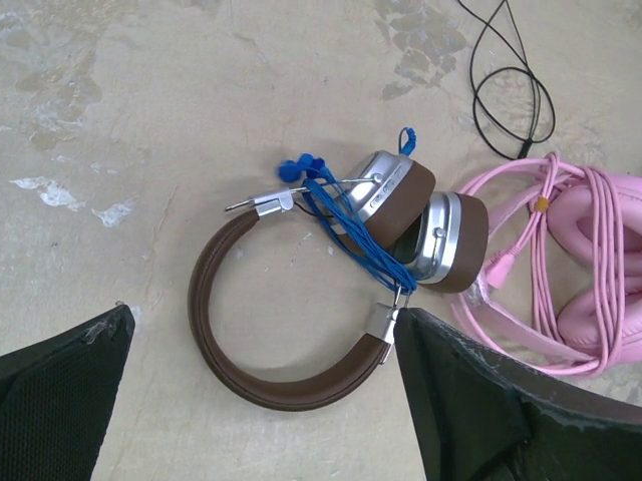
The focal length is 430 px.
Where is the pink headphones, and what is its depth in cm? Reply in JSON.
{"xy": [621, 222], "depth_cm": 33.7}
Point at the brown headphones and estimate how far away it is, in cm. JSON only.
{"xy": [425, 224], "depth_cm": 29.8}
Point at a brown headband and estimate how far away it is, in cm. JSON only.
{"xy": [305, 395], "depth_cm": 30.1}
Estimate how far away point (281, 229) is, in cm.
32.2
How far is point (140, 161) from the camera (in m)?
0.29
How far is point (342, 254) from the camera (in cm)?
33.8
